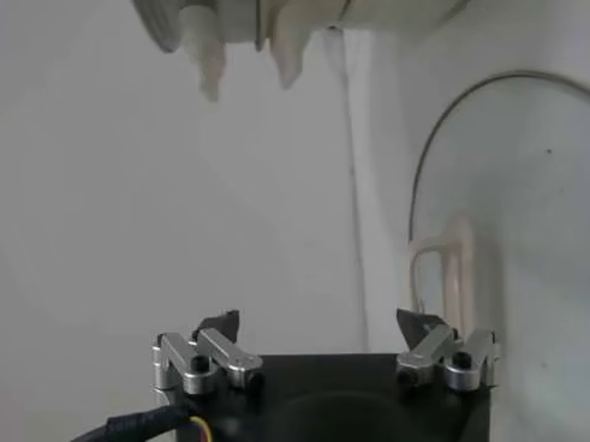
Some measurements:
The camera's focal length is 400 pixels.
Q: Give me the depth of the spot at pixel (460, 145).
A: ~0.304 metres
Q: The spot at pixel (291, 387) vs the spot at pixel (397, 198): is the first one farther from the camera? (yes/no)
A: no
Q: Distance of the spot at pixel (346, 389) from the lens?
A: ~0.148 metres
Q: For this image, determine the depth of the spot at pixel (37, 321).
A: ~0.605 metres
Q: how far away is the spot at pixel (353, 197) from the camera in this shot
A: ~0.633 metres
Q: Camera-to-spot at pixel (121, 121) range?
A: ~0.594 metres
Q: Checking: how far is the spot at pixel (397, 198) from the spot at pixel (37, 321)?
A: ~0.566 metres
